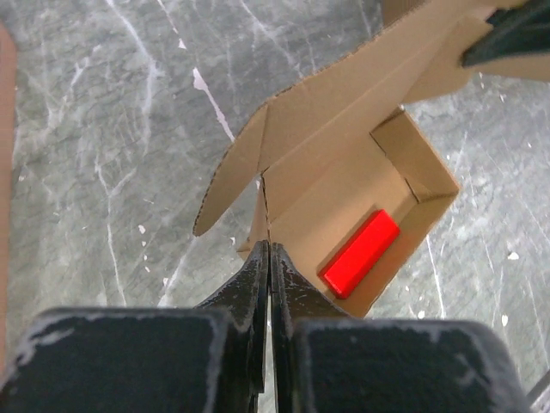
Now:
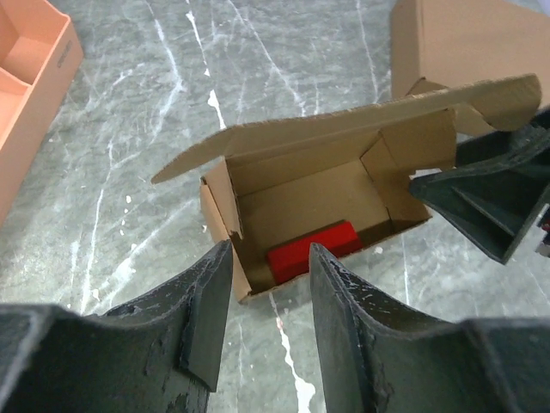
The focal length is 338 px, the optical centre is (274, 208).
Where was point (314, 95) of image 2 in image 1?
[308, 52]
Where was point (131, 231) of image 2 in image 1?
[157, 264]
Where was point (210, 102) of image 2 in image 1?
[196, 85]
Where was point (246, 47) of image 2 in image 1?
[218, 0]
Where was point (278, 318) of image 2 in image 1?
hidden
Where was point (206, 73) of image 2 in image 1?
[181, 45]
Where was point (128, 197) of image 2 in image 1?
[141, 227]
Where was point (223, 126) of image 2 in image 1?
[219, 114]
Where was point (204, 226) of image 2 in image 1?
[232, 239]
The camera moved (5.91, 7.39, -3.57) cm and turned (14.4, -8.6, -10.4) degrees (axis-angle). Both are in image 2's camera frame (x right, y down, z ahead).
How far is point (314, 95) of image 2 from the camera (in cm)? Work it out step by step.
Match in image 1: (308, 52)
Lens distortion: small
Corrected for the turn = (308, 52) rotated by (-14.4, 8.6, 10.4) degrees = (375, 155)
Shift in x = 375 - 314 = 61 px
Pixels from centre = 375 - 274 = 101 px
Depth = (focal length · move right - pixels from centre · move ahead) / shift = (338 · 5.91 - 101 · (-3.57)) / 61 = (1997.58 - (-360.57)) / 61 = 2358.15 / 61 = 38.7 cm
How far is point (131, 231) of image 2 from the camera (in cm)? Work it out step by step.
Match in image 1: (157, 264)
Lens distortion: small
Corrected for the turn = (157, 264) rotated by (-14.4, 8.6, 10.4) degrees = (189, 333)
Shift in y = 333 - 231 = 102 px
Pixels from centre = 333 - 208 = 125 px
Depth = (focal length · move down - pixels from centre · move ahead) / shift = (338 · 7.39 - 125 · (-3.57)) / 102 = (2497.82 - (-446.25)) / 102 = 2944.07 / 102 = 28.9 cm
